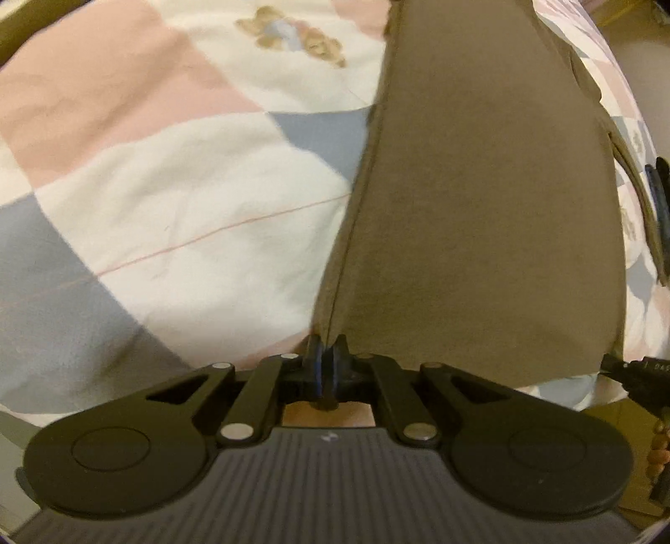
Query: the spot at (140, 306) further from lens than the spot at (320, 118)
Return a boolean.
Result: False
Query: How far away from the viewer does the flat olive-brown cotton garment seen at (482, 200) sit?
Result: 19.4 centimeters
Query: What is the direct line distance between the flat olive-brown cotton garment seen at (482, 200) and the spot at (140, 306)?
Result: 21.7 centimeters
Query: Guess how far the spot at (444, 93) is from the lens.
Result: 19.5 centimeters
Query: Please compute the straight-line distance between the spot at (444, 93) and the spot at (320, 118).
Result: 10.1 centimeters
